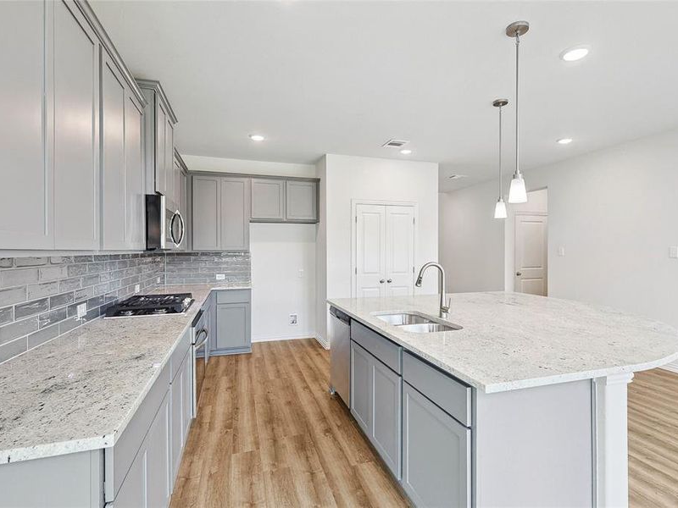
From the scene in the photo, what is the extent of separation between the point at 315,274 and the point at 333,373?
2276 mm

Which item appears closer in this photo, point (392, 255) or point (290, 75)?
point (290, 75)

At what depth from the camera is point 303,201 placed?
4.89 metres

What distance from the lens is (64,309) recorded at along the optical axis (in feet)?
6.26

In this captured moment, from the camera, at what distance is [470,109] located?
10.3 feet

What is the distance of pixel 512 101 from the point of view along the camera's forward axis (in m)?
2.95

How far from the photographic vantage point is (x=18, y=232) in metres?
1.02

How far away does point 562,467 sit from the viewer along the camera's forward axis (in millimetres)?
1348

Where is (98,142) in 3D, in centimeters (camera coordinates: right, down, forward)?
(-108, -50, 161)

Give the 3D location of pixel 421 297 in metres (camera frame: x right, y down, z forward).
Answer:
(0.76, 0.40, 3.17)

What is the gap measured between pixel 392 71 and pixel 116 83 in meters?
1.70

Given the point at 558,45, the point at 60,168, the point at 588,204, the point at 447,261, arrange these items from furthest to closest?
the point at 447,261
the point at 588,204
the point at 558,45
the point at 60,168

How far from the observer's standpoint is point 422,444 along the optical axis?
159 cm

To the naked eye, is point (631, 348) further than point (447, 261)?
No

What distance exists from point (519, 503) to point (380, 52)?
2464 mm

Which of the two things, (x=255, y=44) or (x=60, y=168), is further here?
(x=255, y=44)

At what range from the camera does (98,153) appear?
5.27ft

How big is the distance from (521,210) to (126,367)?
6340mm

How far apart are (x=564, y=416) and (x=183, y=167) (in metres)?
4.32

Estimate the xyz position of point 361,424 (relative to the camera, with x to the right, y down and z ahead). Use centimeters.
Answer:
(16, 118, 242)

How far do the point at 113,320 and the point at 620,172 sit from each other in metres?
5.38

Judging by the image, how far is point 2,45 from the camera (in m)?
0.97

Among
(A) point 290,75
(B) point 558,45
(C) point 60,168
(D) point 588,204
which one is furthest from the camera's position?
(D) point 588,204
